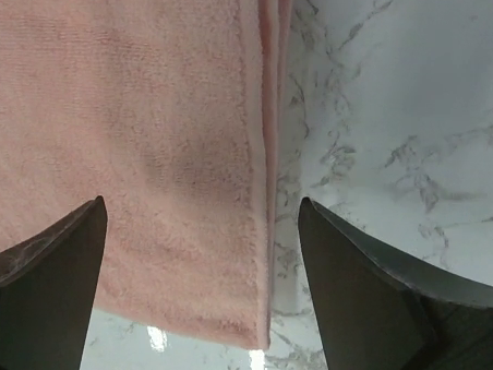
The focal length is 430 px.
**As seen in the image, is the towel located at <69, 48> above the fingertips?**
Yes.

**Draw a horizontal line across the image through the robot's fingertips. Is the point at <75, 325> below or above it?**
The point at <75, 325> appears below the robot's fingertips in the image.

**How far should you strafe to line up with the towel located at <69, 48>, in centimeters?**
4.8 cm to the left or so.

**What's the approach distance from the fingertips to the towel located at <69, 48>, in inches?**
The towel located at <69, 48>: 2.0 in.

